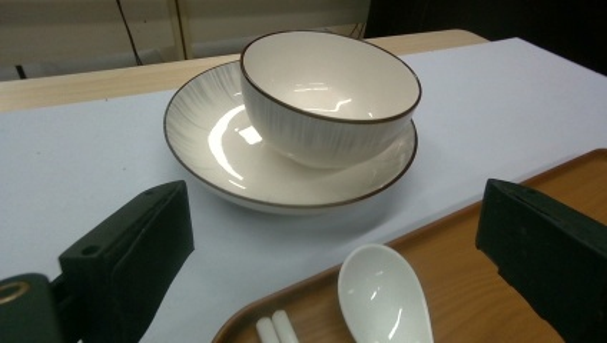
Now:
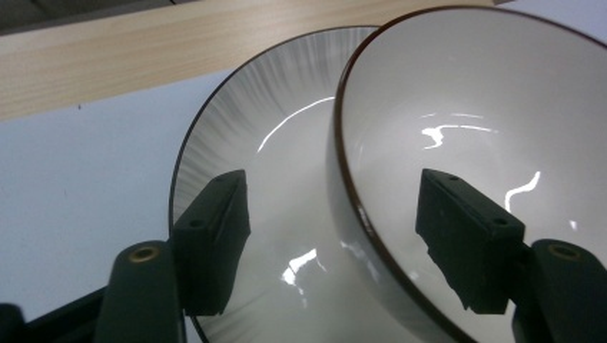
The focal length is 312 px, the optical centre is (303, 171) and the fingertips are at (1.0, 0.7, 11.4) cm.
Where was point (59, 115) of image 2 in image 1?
[94, 102]
